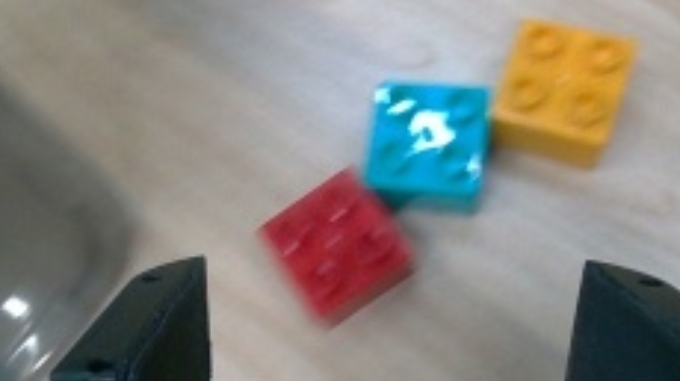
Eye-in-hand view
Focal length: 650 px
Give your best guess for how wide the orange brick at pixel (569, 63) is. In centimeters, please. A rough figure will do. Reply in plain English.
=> The span of the orange brick at pixel (569, 63) from edge to edge is 3 cm.
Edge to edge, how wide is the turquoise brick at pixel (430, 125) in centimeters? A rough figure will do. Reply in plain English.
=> The turquoise brick at pixel (430, 125) measures 3 cm across.
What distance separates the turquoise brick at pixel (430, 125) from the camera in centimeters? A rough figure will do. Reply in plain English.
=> The turquoise brick at pixel (430, 125) appears at a camera distance of 18 cm.
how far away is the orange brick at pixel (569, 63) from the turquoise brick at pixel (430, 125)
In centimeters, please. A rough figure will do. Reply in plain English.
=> A string stretched from the turquoise brick at pixel (430, 125) to the orange brick at pixel (569, 63) would measure 4 cm.
